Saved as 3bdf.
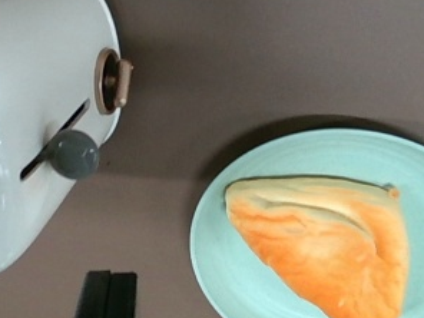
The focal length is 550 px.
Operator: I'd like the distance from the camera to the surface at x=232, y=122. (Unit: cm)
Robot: 36.9 centimetres, roughly.
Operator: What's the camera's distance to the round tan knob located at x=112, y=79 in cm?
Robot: Its depth is about 31.8 centimetres.
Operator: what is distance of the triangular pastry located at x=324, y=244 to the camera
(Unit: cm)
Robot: Around 35.2 centimetres.
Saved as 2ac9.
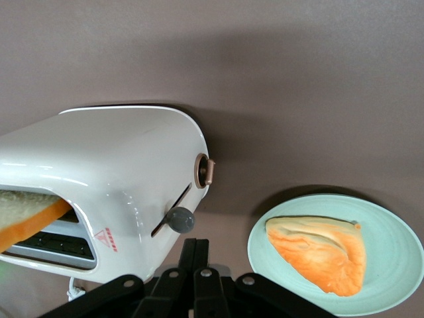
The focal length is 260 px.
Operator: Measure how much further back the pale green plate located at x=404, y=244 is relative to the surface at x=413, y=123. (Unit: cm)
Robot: by 4.4 centimetres
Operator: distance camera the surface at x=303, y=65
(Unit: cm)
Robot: Close to 25.0 centimetres.
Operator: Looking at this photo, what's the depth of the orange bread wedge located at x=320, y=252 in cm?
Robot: 28.7 centimetres.
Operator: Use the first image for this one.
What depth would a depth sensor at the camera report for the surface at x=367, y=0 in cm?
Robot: That's 31.8 centimetres.
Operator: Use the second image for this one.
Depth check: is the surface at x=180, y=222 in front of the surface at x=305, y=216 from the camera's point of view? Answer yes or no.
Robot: yes
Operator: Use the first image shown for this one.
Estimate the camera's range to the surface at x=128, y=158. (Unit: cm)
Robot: Around 39.5 centimetres.
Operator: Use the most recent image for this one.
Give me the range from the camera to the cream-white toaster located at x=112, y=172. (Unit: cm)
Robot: The cream-white toaster located at x=112, y=172 sits about 18.5 centimetres away.
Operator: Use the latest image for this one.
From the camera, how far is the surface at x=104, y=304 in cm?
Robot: Somewhere near 9.0 centimetres.
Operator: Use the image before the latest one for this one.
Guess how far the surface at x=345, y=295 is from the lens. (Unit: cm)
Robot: Roughly 36.9 centimetres.
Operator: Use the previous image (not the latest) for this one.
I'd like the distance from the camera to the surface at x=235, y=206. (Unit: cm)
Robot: Approximately 36.9 centimetres.
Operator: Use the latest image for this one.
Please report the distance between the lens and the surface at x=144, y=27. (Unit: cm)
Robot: Around 27.8 centimetres.
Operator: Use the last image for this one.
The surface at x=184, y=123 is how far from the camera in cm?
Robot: That's 27.7 centimetres.
